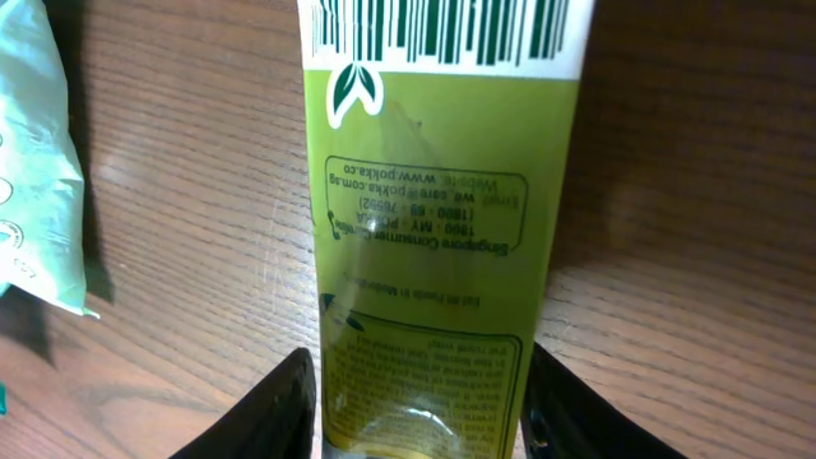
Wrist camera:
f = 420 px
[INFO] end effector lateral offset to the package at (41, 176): Left: 5 in
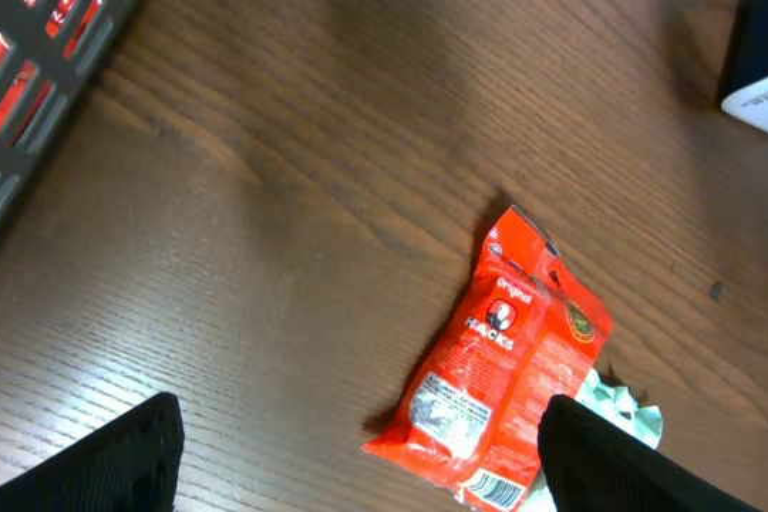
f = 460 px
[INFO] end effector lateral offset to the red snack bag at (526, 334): Right: 4 in
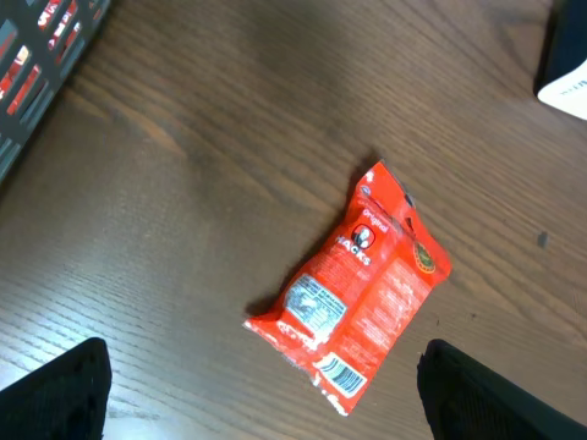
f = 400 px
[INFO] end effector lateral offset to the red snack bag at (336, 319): Right: 2 in
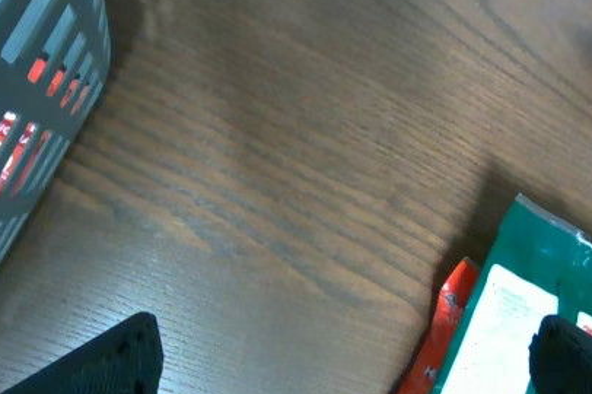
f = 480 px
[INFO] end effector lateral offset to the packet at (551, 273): Right: 5 in
